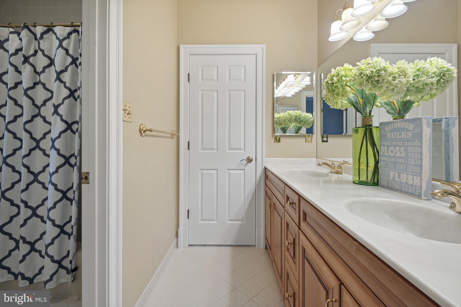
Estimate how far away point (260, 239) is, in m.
2.139
